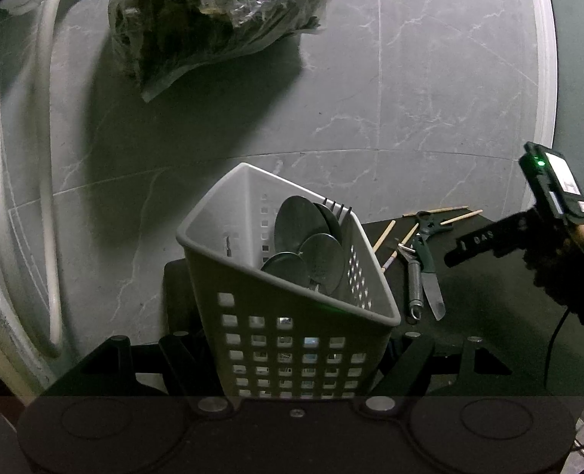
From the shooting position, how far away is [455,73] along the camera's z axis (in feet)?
1.506

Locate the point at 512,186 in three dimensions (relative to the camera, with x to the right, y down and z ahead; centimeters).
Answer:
(71.3, -17.5, 71.7)

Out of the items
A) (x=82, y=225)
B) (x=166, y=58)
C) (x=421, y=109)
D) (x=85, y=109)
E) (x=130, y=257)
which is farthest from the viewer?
(x=421, y=109)

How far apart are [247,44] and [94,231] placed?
313mm

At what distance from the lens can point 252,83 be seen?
0.343 meters

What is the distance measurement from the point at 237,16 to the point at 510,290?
467mm

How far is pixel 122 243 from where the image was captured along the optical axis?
0.361 m

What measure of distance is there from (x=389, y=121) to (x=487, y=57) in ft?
1.294

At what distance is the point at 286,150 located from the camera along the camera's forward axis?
1.331ft

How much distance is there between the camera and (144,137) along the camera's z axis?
319 mm

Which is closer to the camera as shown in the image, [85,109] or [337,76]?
[85,109]

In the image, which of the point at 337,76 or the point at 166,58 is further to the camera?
the point at 337,76

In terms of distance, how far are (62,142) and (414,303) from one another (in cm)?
48.5

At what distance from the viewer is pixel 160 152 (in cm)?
33.6

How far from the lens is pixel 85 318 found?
37.4 cm

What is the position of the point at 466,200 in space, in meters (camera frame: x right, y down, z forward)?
(0.443, -0.097, 0.628)

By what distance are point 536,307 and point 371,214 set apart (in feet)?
1.096

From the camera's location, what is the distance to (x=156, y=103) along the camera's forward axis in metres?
0.307

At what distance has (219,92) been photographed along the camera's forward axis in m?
0.333

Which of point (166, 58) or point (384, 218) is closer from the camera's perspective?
point (166, 58)

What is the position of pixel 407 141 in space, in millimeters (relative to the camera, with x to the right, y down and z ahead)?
(214, -180, 482)

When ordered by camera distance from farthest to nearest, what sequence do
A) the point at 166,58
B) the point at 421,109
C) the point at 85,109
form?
the point at 421,109, the point at 85,109, the point at 166,58
